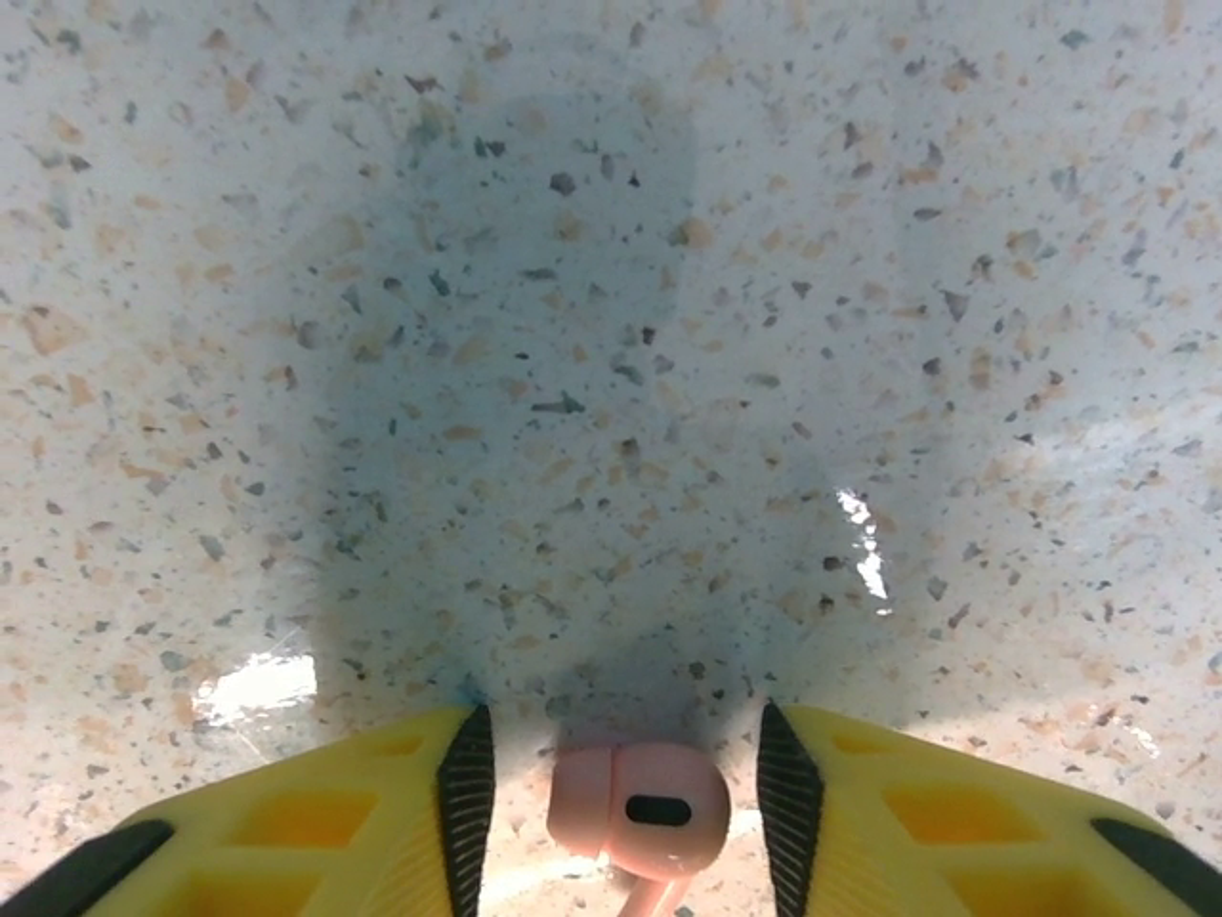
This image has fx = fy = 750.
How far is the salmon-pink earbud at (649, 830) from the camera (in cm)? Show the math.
True size ≈ 2.1 cm
Edge pixels: (548, 830), (726, 830)
Apparent size = 726 - 548 = 178 px
Depth = focal length × true size / apparent size = 750 × 2.1 / 178 = 8.8 cm
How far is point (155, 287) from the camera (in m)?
0.074
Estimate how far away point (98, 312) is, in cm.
7.4
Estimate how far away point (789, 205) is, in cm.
7.6
